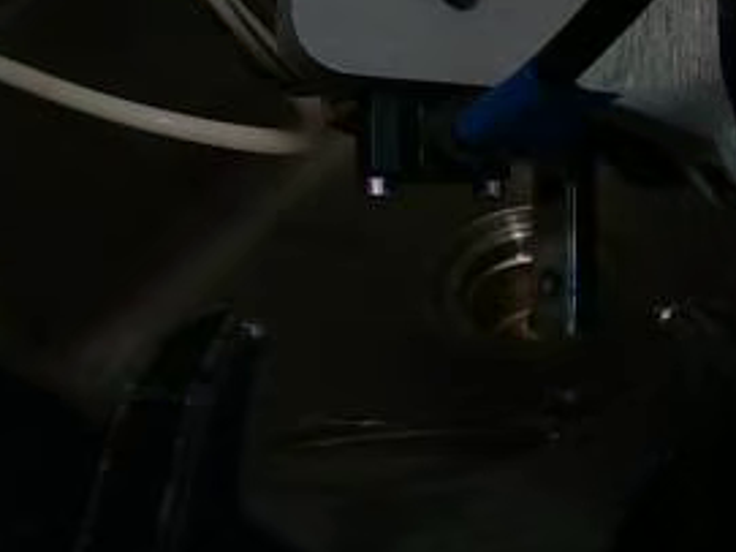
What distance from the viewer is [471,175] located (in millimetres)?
174

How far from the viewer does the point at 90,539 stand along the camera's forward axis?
0.256 feet

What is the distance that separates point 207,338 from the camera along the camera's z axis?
0.10 m

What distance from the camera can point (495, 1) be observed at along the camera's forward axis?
0.519 ft

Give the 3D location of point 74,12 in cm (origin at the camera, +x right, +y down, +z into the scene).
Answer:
(-13.3, -11.9, 48.8)

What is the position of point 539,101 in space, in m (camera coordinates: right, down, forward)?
(0.023, -0.024, 0.150)

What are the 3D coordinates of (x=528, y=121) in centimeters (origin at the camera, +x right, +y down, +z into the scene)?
(2.3, -2.2, 15.7)

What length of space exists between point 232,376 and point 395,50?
0.238ft

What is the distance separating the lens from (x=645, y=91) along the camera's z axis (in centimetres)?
17.8

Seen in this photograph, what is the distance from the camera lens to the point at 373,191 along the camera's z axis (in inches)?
6.50

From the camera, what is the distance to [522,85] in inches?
5.77

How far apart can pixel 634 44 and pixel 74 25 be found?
0.36m

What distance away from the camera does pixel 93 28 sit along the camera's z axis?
48.5cm

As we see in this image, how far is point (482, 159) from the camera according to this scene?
0.554ft
